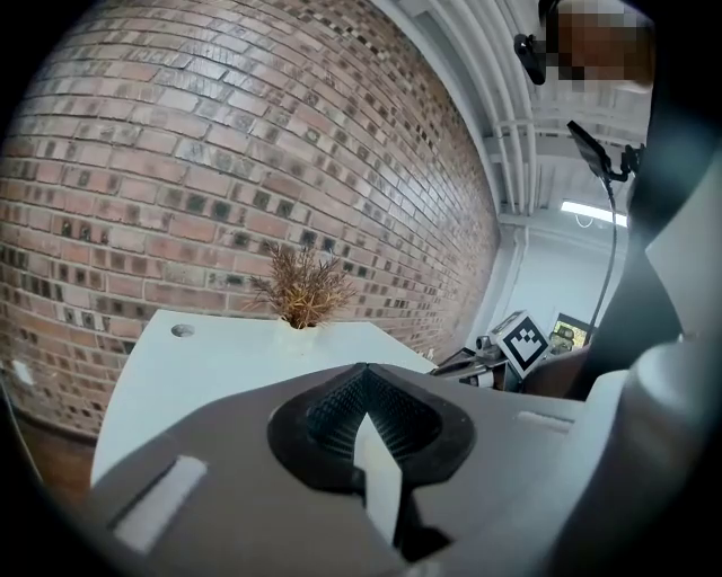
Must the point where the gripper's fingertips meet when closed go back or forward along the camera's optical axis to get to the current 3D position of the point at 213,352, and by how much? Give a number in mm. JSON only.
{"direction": "forward", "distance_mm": 165}

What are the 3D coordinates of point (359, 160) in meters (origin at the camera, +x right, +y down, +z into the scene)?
(-0.015, -0.452, 0.538)

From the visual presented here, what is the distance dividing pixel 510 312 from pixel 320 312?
3.375 metres

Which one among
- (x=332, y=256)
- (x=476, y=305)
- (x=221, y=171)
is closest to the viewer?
(x=221, y=171)

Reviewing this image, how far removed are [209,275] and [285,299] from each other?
25.9 centimetres

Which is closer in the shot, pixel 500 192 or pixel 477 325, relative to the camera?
pixel 500 192

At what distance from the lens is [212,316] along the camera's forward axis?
0.388 metres

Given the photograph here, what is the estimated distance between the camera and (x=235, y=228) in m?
0.376

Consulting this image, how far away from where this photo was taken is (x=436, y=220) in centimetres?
96.9

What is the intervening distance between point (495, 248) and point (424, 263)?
2.520 metres

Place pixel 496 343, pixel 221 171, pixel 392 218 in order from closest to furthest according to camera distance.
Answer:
pixel 496 343 < pixel 221 171 < pixel 392 218

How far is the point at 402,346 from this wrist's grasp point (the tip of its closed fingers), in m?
0.608

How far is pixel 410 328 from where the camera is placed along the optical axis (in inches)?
45.34

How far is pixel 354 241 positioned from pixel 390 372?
588 millimetres

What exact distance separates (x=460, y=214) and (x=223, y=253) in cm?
148.2

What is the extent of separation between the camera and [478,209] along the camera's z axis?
4.792ft

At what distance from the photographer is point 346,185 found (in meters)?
0.543

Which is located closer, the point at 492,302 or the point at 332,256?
the point at 332,256

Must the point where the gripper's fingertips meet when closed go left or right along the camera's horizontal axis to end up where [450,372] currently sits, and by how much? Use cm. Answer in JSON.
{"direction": "right", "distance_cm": 11.8}

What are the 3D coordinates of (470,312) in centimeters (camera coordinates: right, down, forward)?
(169.9, 44.3, 241.5)

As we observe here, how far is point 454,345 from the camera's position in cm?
232.0

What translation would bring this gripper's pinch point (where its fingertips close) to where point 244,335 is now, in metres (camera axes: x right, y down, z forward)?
(-0.316, 0.077, 0.268)

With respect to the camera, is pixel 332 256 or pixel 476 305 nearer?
pixel 332 256

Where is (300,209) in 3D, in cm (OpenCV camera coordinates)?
(-19.0, -23.0, 47.3)

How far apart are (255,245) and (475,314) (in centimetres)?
340.9

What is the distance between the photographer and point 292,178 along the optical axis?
0.428 meters

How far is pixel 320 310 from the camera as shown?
1.227 feet
